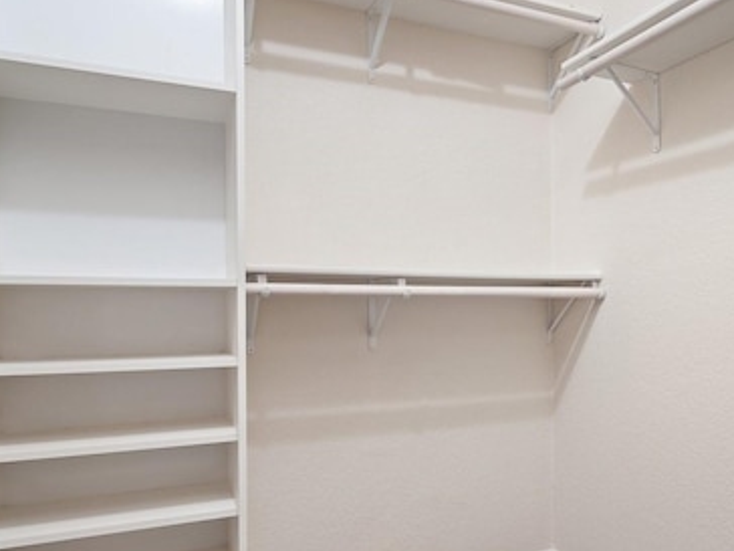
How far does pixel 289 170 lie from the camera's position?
2074 mm

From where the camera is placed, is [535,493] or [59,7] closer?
[59,7]

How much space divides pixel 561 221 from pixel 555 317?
401mm

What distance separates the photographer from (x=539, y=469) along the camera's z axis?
2.29 meters

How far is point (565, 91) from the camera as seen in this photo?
2300mm

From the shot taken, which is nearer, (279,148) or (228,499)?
(228,499)

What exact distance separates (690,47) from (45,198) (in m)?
1.95

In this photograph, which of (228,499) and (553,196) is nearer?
(228,499)

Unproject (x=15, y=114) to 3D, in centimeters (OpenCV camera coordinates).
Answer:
(-98, -45, 182)

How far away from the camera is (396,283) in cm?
210

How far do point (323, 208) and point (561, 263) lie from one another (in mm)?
994

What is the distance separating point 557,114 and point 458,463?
1.48 meters

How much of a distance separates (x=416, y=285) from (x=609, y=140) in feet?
2.91

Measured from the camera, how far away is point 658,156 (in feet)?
6.06

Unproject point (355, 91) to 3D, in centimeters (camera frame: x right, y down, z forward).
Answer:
(-2, -66, 216)

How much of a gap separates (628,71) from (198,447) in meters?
1.86

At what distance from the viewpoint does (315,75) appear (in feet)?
6.96

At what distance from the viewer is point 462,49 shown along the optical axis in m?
2.29

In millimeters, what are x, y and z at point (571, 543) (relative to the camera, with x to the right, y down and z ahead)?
(832, 1085, 2162)

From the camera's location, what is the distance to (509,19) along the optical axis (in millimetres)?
2114

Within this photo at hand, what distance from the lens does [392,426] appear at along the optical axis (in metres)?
2.11
